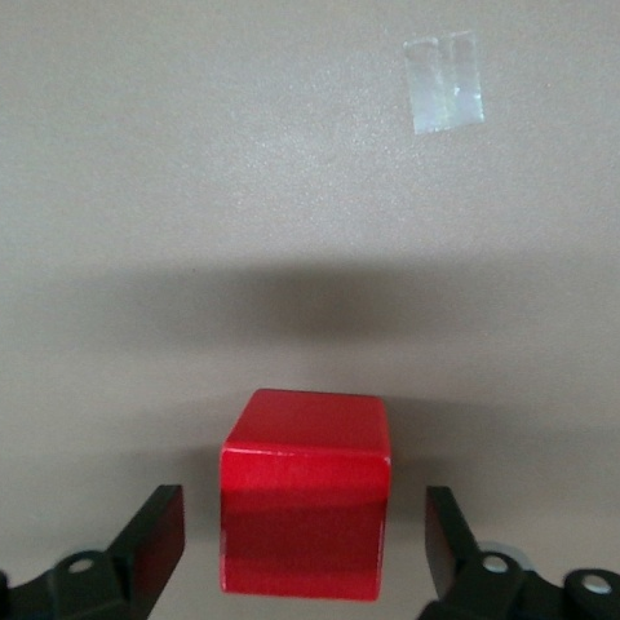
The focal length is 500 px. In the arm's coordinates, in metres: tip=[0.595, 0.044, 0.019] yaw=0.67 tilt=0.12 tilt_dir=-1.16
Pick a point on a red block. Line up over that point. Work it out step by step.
Red block: at (306, 497)
Where the gripper would land: (304, 504)
Error right in the image: about 0.003 m
Error up in the image: about 0.014 m
Image right, in the arm's axes = (cos(yaw), sin(yaw)) = (cos(0.67), sin(0.67)) = (0.784, 0.621)
Image up, in the arm's axes = (-sin(yaw), cos(yaw)) = (-0.621, 0.784)
Move = error right * image right + error up * image up = 0.003 * (0.784, 0.621) + 0.014 * (-0.621, 0.784) = (-0.006, 0.013) m
Target = tip + move = (0.595, 0.044) + (-0.006, 0.013) = (0.589, 0.057) m
Distance to move = sqrt((-0.006)^2 + 0.013^2) = 0.014 m
Lined up before moving (within 0.02 m)? 0.014 < 0.02, so yes
